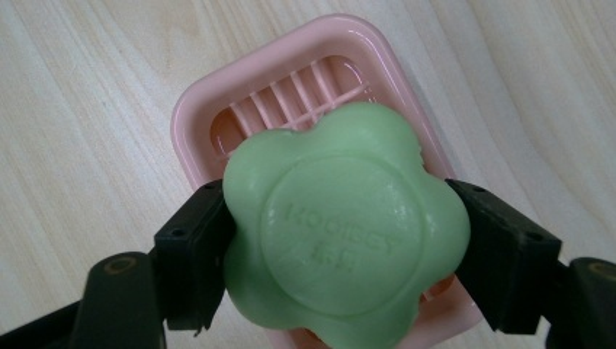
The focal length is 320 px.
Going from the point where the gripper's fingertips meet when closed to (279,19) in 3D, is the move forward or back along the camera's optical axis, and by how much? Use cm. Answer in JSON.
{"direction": "forward", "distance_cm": 2.9}

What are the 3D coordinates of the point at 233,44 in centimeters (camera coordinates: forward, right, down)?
(14.3, -3.4, -5.9)

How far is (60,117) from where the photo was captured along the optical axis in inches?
5.80

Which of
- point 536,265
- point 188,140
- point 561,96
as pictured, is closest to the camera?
point 536,265

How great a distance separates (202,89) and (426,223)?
87mm

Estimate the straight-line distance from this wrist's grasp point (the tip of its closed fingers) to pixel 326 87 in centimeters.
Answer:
4.2

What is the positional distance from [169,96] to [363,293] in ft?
0.407

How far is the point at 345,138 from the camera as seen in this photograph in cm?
7.2

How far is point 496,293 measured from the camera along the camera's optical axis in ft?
0.237

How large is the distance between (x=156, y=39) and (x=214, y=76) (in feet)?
0.183

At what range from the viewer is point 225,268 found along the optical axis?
0.079 metres

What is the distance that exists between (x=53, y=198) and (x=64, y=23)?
0.268 feet

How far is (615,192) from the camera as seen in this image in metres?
0.139

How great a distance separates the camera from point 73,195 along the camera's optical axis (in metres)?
0.148

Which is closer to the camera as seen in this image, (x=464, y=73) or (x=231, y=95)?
(x=231, y=95)

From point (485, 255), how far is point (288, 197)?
5.0cm

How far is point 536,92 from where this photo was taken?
138 mm

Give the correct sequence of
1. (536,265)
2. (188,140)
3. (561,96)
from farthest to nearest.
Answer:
(561,96)
(188,140)
(536,265)

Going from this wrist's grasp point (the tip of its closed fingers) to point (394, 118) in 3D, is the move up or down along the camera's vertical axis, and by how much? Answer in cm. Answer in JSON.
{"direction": "up", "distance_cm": 2.0}

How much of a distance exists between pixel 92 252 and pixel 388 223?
147 mm

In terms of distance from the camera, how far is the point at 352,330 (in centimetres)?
7.0

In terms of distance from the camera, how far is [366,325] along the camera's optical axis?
0.229ft

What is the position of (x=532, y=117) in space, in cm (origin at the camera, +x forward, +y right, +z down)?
(13.9, 10.0, -2.5)

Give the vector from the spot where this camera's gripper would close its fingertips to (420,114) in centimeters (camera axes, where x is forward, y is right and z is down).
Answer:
(-0.3, 3.0, -2.7)

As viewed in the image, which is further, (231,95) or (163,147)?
(163,147)

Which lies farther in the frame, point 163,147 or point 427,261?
point 163,147

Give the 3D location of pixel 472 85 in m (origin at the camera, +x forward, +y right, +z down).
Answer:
(0.139, 0.073, -0.039)
